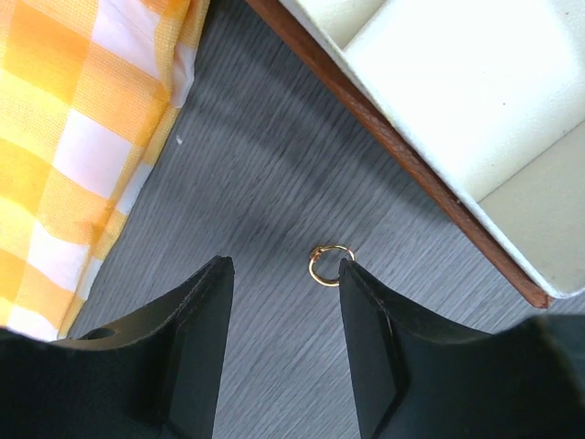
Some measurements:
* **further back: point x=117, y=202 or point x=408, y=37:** point x=117, y=202
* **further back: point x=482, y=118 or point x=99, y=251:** point x=99, y=251
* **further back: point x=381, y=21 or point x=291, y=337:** point x=291, y=337
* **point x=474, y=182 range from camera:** 0.135 m
